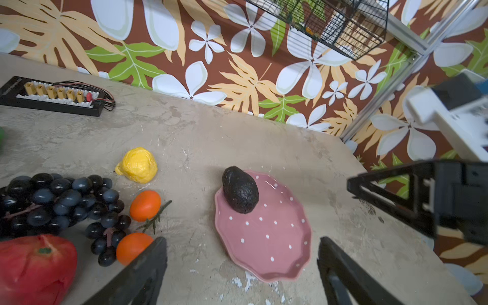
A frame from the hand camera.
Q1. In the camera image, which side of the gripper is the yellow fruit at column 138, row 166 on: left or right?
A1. left

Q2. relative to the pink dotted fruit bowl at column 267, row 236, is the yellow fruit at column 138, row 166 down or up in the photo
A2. up

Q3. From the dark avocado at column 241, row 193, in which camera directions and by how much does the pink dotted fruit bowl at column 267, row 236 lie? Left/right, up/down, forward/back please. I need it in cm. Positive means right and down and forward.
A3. (4.5, 7.7, 1.9)

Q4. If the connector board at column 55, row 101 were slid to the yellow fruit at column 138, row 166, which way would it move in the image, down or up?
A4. down

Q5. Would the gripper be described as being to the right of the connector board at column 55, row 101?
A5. yes

